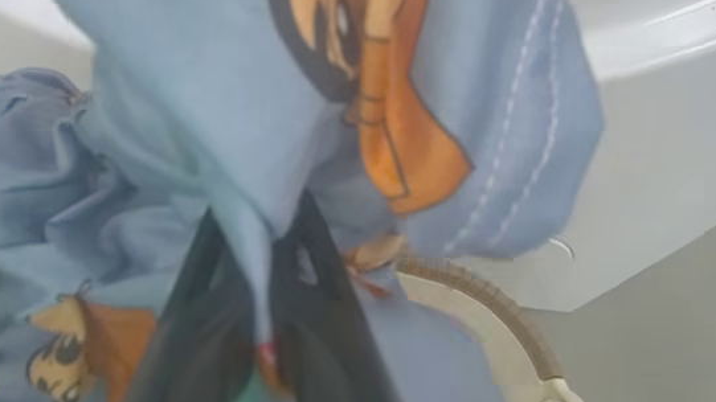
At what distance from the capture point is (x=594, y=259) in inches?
17.12

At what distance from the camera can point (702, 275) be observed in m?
0.611

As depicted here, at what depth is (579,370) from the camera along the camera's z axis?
521 millimetres

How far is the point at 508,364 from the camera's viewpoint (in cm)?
37.3

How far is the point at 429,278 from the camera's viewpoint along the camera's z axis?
0.362 m

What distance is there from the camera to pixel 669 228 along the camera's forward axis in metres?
0.400

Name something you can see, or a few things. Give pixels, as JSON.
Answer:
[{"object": "bear-print garment", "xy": [334, 21]}]

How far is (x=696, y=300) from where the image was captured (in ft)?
1.951

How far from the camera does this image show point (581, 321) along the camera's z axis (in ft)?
1.781
